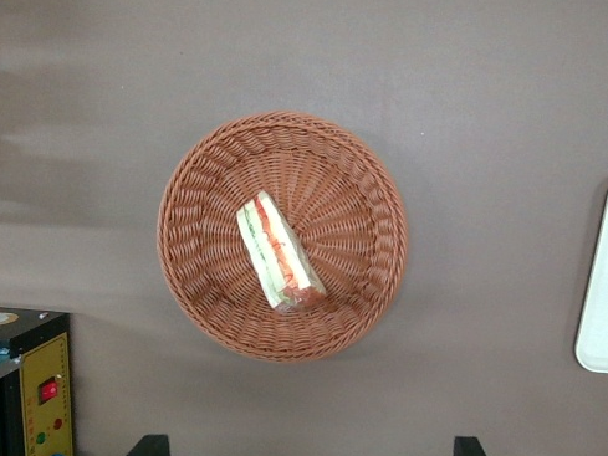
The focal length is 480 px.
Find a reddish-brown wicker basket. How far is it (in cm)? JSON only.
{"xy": [332, 189], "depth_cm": 59.1}
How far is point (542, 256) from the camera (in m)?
0.623
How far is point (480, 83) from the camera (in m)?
0.578
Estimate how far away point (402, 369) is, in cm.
65.4
